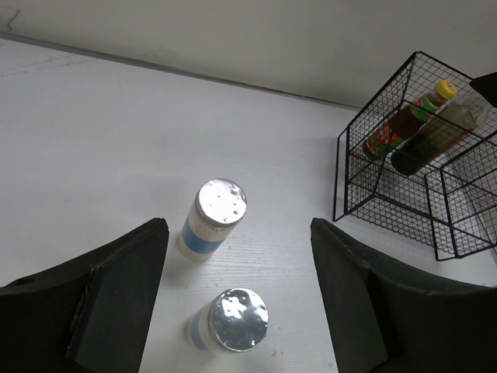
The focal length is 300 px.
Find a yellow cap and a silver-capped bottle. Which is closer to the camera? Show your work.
Yellow cap: pixel (446, 88), depth: about 48.2 cm
Silver-capped bottle: pixel (230, 325), depth: about 27.5 cm
Compare the depths: 27.5 < 48.2
Closer to the camera: silver-capped bottle
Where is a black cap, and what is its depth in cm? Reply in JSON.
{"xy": [484, 85], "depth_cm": 47.4}
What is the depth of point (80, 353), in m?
0.073
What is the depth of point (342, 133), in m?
0.674
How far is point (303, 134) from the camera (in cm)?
64.7
